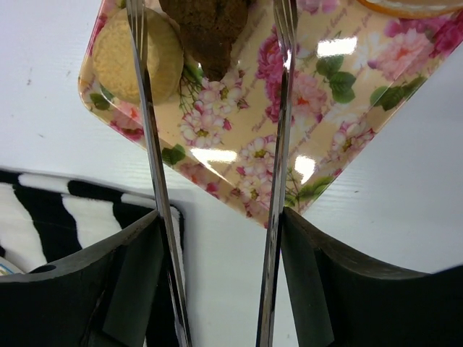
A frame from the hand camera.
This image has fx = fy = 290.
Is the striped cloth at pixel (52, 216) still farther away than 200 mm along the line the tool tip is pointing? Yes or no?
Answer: No.
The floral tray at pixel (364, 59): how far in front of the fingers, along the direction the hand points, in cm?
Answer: 10.0 cm.
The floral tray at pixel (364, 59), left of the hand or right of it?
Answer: Right.
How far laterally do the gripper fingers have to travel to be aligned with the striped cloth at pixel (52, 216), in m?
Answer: Left 0.188 m.
